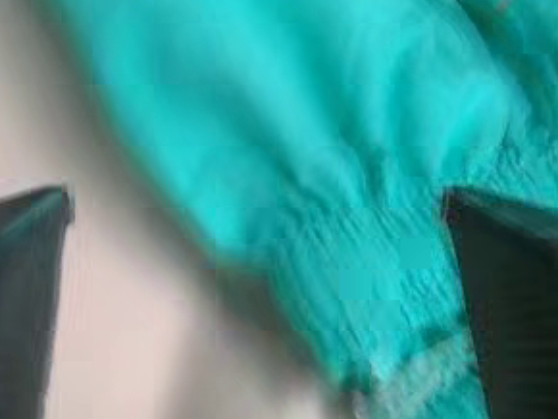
Looking from the camera, how much further away is the surface at <0, 39> than the surface at <485, 348>?
Answer:
9 cm
Looking from the camera, how much further away is the surface at <480, 12> than the surface at <220, 341>?
Answer:
4 cm
From the surface at <343, 204>, how far is the surface at <0, 39>?
Answer:
10 cm
